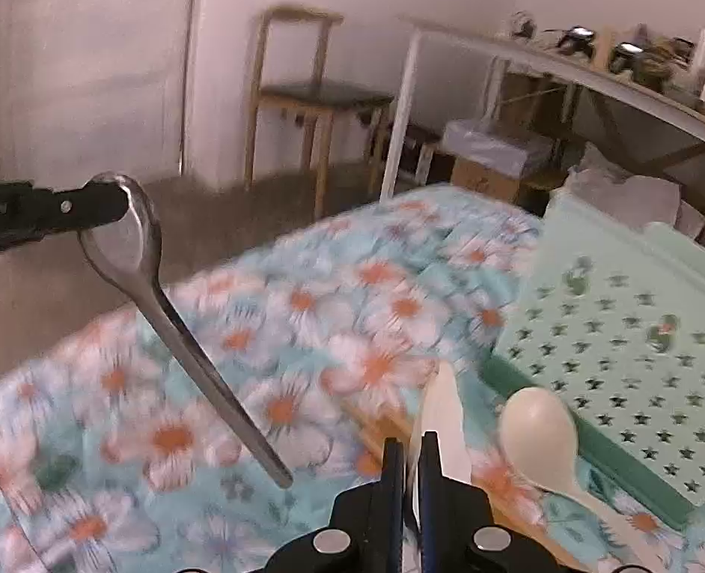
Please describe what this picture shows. Black grippers hold a metal utensil and a thin white item over a flowered cloth, with a pale green container and a cream spoon nearby and a chair and table in the background.
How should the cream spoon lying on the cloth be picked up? Gently, by its handle.
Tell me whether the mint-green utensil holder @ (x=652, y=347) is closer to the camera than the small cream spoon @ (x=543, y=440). yes
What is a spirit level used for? It is used to check whether a surface is perfectly horizontal or vertical.
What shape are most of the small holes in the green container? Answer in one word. Star
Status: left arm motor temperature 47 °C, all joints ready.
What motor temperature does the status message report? 47 °C
